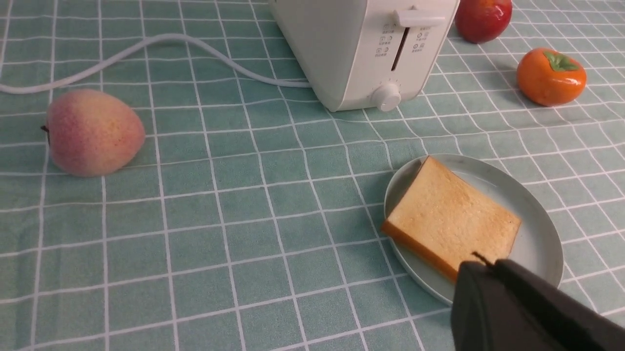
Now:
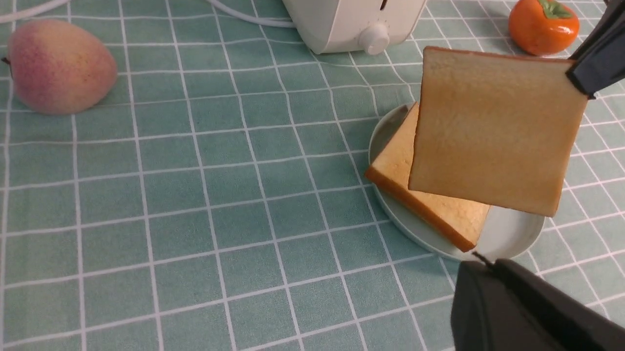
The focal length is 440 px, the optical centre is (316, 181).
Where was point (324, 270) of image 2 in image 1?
[343, 324]
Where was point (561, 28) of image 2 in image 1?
[569, 80]
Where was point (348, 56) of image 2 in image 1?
[362, 113]
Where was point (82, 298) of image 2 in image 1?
out of view
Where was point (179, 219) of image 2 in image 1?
[202, 275]
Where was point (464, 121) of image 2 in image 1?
moved
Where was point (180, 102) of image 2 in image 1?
[203, 161]
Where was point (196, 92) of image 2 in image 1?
[218, 152]
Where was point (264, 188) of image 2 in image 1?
[283, 243]
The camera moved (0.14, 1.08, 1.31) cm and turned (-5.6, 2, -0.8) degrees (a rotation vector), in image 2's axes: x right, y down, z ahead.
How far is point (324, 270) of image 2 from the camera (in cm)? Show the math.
In image 1: (343, 324)
Lens distortion: small
Corrected for the turn = (343, 324) rotated by (5.6, -2, 0.8) degrees = (325, 278)
Shift in y = 278 - 270 = 8 px, too small to triangulate
Depth: about 36.9 cm
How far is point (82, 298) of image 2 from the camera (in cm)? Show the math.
In image 1: out of view, so can't triangulate
Depth: about 30.2 cm
